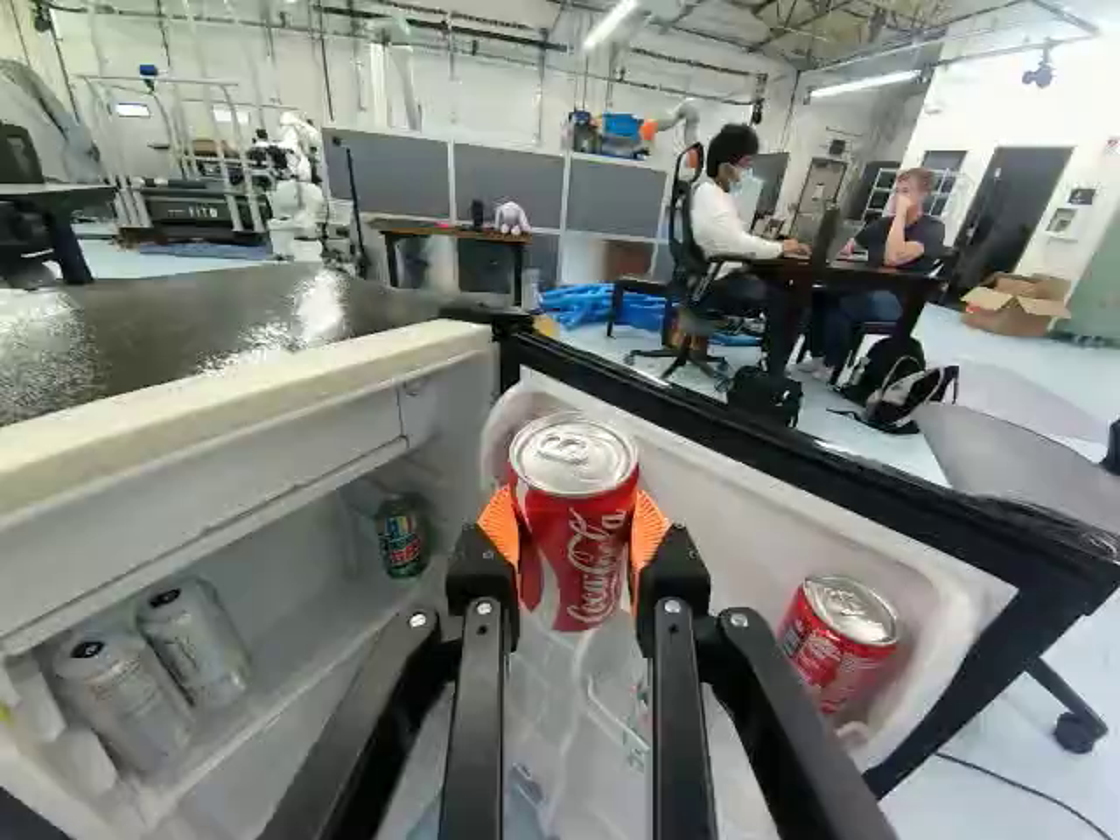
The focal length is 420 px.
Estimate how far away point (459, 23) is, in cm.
587.9
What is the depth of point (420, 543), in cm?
61.4
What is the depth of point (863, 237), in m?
2.655
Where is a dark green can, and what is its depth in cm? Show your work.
Pixel: (401, 534)
Edge pixels: (378, 540), (431, 530)
Apparent span = √((431 - 378)² + (540 - 530)²) = 54 px
True span ≈ 7.4 cm
Distance from the camera = focal length × true span / apparent span = 420 × 7.4 / 54 = 57.6 cm
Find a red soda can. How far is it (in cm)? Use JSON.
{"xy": [574, 524], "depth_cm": 16.9}
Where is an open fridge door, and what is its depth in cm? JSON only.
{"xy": [788, 457], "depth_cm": 29.1}
